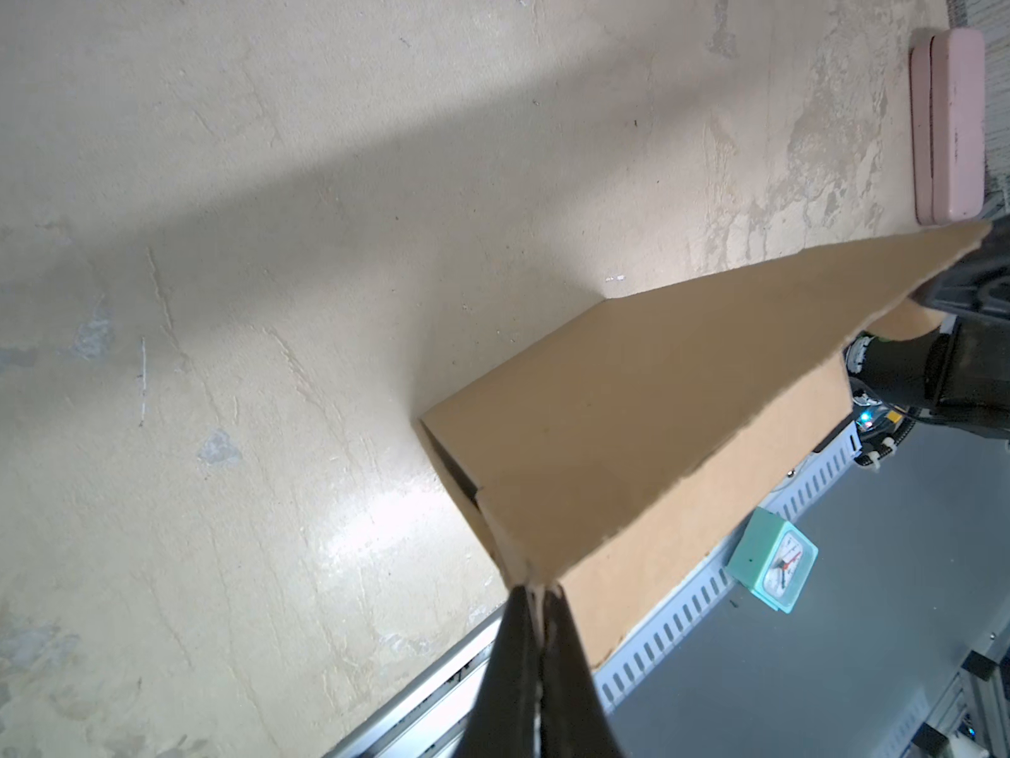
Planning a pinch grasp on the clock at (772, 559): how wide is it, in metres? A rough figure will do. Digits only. 0.07
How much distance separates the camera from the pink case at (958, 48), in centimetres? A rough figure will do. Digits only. 40
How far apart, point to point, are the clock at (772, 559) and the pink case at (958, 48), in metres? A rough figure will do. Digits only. 0.47
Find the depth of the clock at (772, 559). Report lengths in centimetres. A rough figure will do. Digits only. 35
